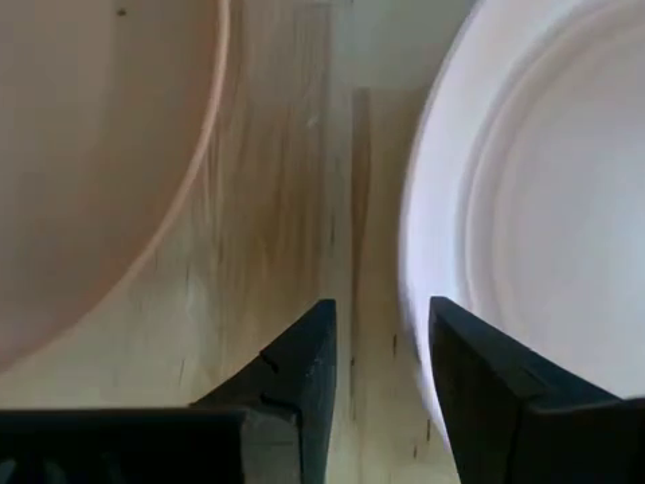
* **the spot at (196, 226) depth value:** 12.1 cm
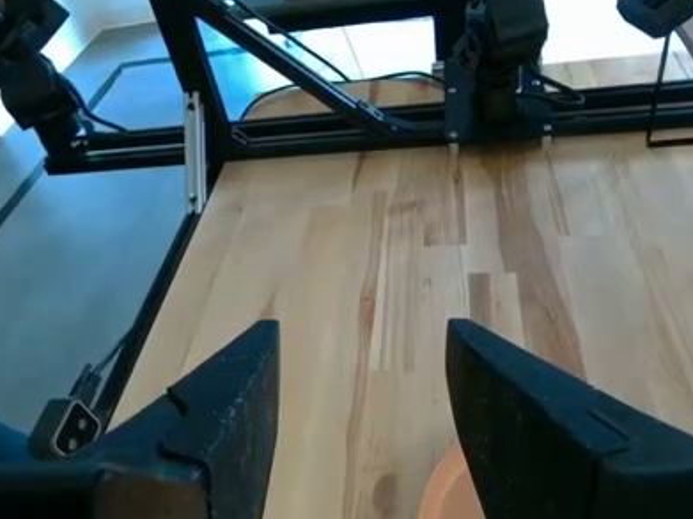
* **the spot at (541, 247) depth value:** 58.0 cm
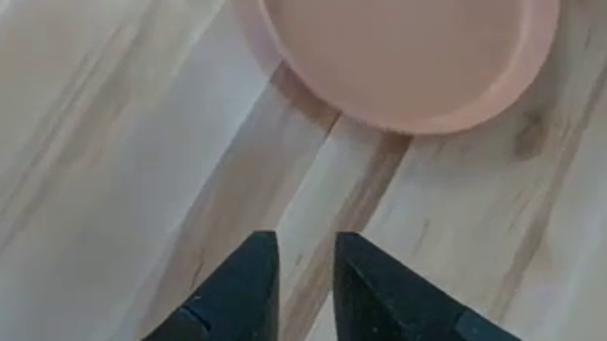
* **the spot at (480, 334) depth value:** 7.0 cm
